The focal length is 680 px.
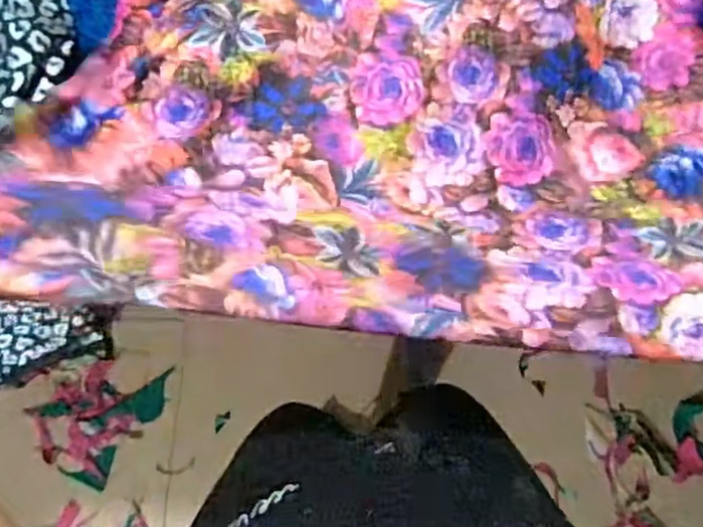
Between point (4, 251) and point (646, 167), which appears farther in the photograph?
point (646, 167)

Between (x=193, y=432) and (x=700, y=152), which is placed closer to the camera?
(x=700, y=152)

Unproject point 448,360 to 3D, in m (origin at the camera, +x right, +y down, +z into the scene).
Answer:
(0.190, 0.174, 1.351)

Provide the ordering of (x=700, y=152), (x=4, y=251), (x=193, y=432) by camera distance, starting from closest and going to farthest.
1. (x=4, y=251)
2. (x=700, y=152)
3. (x=193, y=432)

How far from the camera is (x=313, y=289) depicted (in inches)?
19.28

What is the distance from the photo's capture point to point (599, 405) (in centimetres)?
135.2

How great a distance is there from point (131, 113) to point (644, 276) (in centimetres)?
47.7

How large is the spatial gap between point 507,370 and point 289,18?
906mm

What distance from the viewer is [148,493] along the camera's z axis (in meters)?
1.322

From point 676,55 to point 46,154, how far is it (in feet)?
2.011

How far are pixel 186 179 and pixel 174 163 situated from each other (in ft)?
0.071

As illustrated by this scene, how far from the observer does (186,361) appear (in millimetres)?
1348

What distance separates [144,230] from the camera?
48.4 cm

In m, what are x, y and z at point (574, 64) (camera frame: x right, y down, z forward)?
(0.224, -0.201, 0.651)

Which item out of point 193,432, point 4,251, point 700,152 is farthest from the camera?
point 193,432

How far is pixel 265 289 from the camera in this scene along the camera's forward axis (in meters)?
0.480

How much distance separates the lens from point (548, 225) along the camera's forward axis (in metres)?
0.617

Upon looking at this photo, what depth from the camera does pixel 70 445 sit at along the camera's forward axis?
1.314m

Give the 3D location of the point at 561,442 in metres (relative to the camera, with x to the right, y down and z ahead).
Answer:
(0.398, 0.324, 1.344)

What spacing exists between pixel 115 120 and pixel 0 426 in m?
0.854

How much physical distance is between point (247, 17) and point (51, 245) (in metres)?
0.301

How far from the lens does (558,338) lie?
0.483 meters
